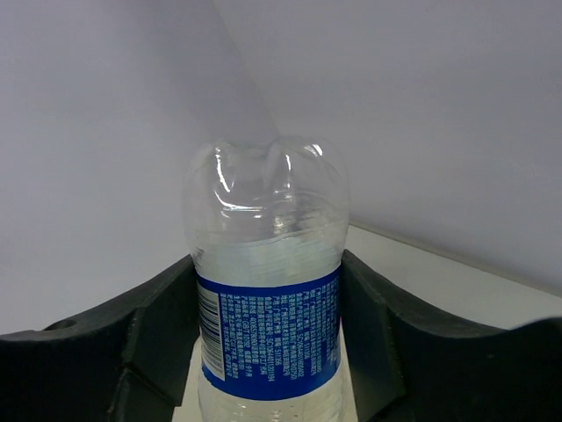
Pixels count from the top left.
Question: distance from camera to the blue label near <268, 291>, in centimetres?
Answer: 11.0 centimetres

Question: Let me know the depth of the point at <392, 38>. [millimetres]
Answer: 345 millimetres

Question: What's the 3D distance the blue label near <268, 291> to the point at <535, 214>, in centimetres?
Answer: 37.3 centimetres

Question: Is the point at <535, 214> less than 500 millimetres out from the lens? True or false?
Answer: True

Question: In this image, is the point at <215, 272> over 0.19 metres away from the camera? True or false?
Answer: False

